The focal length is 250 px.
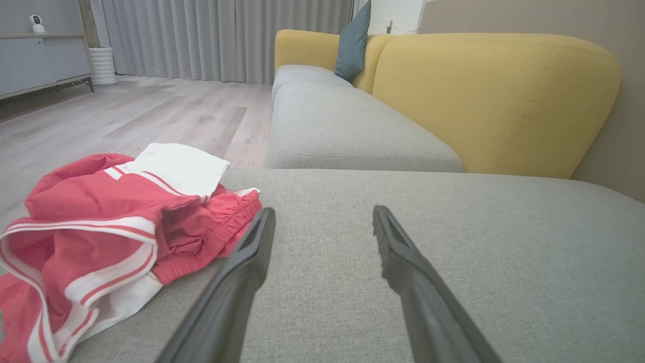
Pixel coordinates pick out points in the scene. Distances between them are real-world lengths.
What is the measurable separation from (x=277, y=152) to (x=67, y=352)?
22.31 inches

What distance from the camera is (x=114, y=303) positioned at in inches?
7.93

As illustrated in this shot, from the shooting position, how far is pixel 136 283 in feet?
0.670

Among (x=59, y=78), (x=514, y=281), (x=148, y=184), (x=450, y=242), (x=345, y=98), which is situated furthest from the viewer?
(x=59, y=78)

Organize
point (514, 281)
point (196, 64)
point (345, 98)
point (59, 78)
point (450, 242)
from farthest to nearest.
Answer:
1. point (196, 64)
2. point (59, 78)
3. point (345, 98)
4. point (450, 242)
5. point (514, 281)

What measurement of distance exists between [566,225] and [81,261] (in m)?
0.590

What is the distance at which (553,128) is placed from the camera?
2.073 ft

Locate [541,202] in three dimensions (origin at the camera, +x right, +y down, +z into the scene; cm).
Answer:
(38.3, 3.7, 42.5)

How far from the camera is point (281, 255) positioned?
26.6cm

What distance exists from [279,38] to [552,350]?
2.984m

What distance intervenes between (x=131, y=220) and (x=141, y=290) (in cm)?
6.5

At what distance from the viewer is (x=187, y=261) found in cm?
22.8

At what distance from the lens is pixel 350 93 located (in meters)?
1.321

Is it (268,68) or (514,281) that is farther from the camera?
(268,68)

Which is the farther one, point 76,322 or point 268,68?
point 268,68

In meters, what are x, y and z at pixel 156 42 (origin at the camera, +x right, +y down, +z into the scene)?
(-2.128, -1.775, 3.195)

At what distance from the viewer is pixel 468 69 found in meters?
0.798

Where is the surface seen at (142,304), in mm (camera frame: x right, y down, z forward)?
(-153, 105, 203)

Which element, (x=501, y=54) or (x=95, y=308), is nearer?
(x=95, y=308)

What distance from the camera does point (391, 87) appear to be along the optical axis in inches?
53.50

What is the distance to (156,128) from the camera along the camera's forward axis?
1.633 m

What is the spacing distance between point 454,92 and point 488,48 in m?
0.154

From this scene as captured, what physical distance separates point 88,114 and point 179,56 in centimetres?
193.8
